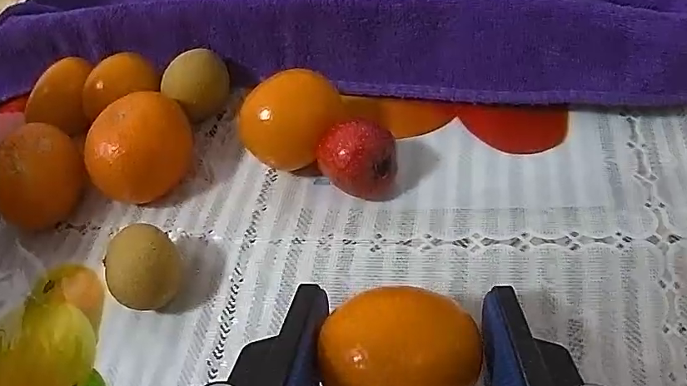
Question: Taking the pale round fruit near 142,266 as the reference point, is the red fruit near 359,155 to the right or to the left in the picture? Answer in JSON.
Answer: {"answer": "right"}

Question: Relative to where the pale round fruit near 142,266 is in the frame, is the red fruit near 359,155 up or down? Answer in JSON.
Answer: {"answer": "up"}

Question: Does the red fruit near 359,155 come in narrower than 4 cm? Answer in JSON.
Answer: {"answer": true}

